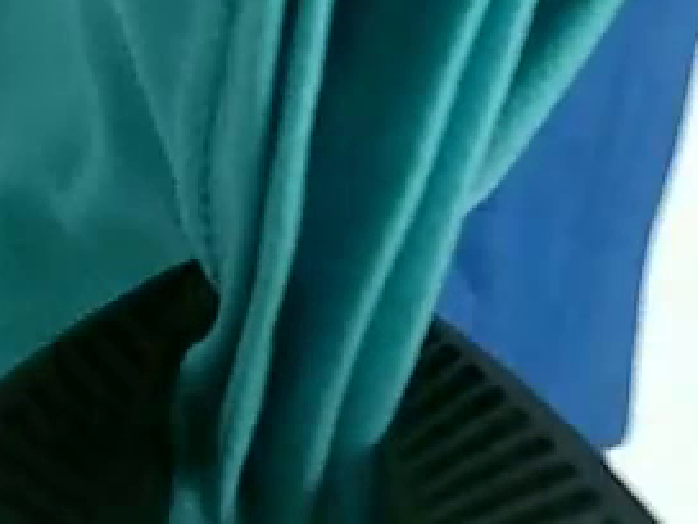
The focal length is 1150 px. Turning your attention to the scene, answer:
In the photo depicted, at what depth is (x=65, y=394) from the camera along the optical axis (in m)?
0.11

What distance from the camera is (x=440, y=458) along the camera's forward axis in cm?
10.4

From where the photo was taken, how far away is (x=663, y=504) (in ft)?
0.98

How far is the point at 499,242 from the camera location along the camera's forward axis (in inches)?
10.34

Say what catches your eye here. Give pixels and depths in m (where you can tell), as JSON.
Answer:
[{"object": "teal shirt", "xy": [121, 111]}, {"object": "blue shirt", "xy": [609, 186], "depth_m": 0.273}]

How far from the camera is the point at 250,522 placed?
11.8 cm

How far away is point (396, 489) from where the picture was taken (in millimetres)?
100

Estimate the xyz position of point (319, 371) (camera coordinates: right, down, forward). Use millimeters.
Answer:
(-3, 10, 109)

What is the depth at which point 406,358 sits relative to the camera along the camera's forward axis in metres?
0.11

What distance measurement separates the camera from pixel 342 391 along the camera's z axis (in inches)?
4.33
